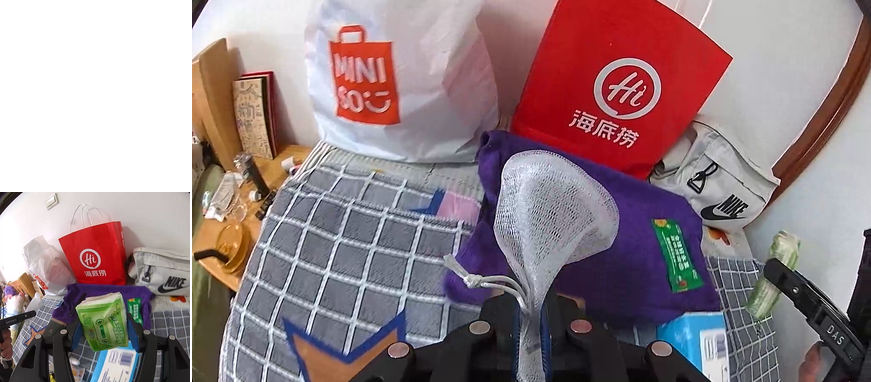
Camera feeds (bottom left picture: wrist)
<question>camera to the blue tissue box seen at x=118, y=364 distance pls
(A) 92.3 cm (B) 48.0 cm (C) 13.0 cm (D) 25.0 cm</question>
<answer>C</answer>
<question>Tell me how far into the scene the green tissue pack seen at x=103, y=323 sits, measured from the camera.
(A) 9.1 cm (B) 16.5 cm (C) 5.0 cm</question>
<answer>A</answer>
<question>How far away from the viewer does the point at x=87, y=366 sit?
(A) 18.3 cm (B) 27.3 cm</question>
<answer>A</answer>
<question>Has the point at x=140, y=246 got more than 23 cm of space between it and the camera?
(A) No (B) Yes</question>
<answer>B</answer>
<question>Pick the farther one: the point at x=156, y=282 or the point at x=39, y=259.
(A) the point at x=156, y=282 (B) the point at x=39, y=259</question>
<answer>B</answer>
<question>Give me the difference in range between the point at x=96, y=215 and the point at x=57, y=354, the first being farther.
(A) 65.9 cm (B) 25.4 cm (C) 40.9 cm</question>
<answer>B</answer>
<question>What is the depth value of the point at x=173, y=261?
(A) 32.9 cm (B) 20.6 cm</question>
<answer>B</answer>
<question>distance the blue tissue box seen at x=118, y=364 and the point at x=39, y=259
(A) 80.1 cm (B) 24.4 cm (C) 44.2 cm</question>
<answer>C</answer>
